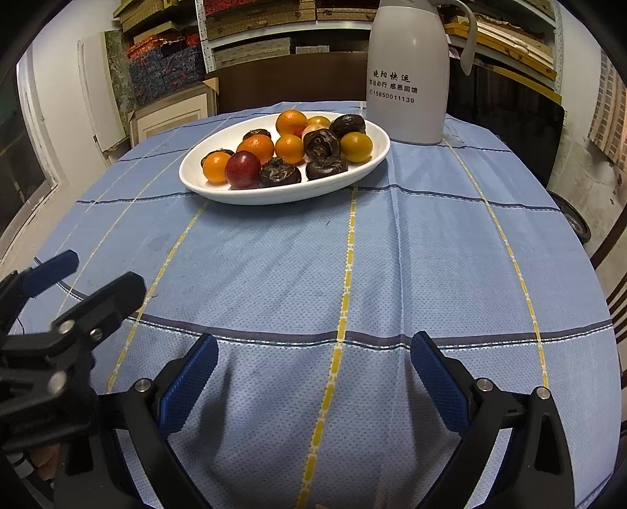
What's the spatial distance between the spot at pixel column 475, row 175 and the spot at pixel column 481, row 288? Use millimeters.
Approximately 196 millimetres

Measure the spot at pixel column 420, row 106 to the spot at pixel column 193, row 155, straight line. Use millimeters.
Approximately 329 millimetres

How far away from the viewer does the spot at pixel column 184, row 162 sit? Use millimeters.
Approximately 248 millimetres

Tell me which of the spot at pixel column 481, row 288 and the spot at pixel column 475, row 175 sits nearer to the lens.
The spot at pixel column 481, row 288

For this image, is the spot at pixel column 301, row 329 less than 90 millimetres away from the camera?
No

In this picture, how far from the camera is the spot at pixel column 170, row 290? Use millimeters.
Approximately 169 millimetres

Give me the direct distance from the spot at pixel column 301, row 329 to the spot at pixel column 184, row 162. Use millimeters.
Approximately 251 millimetres

